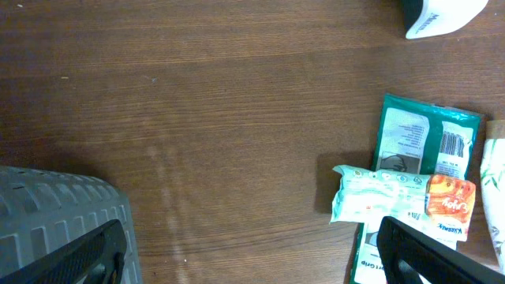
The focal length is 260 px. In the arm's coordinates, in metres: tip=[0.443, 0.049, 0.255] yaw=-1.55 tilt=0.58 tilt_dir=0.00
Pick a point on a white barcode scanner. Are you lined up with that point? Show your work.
White barcode scanner: at (435, 16)
Where the gripper would land: (249, 190)
Offset right in the image ~ 0.247 m
Offset up in the image ~ 0.234 m
Image right, in the arm's axes = (cos(yaw), sin(yaw)) = (cos(-1.55), sin(-1.55)) = (0.021, -1.000)
Image up, in the arm's axes = (-sin(yaw), cos(yaw)) = (1.000, 0.021)
Move = offset right * image right + offset up * image up = 0.247 * (0.021, -1.000) + 0.234 * (1.000, 0.021) = (0.239, -0.242) m
New position = tip + move = (0.443, 0.049) + (0.239, -0.242) = (0.682, -0.193) m
Distance to move = sqrt(0.239**2 + (-0.242)**2) = 0.340 m
Lined up (within 0.02 m)? 0.340 >= 0.02, so no
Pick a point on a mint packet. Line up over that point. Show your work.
Mint packet: at (427, 135)
Where the gripper would land: (249, 190)
Offset right in the image ~ 0.246 m
Offset up in the image ~ 0.078 m
Image right, in the arm's axes = (cos(yaw), sin(yaw)) = (cos(-1.55), sin(-1.55)) = (0.021, -1.000)
Image up, in the arm's axes = (-sin(yaw), cos(yaw)) = (1.000, 0.021)
Move = offset right * image right + offset up * image up = 0.246 * (0.021, -1.000) + 0.078 * (1.000, 0.021) = (0.083, -0.244) m
New position = tip + move = (0.443, 0.049) + (0.083, -0.244) = (0.526, -0.195) m
Distance to move = sqrt(0.083**2 + (-0.244)**2) = 0.258 m
Lined up before moving (within 0.02 m)? 0.258 >= 0.02, so no
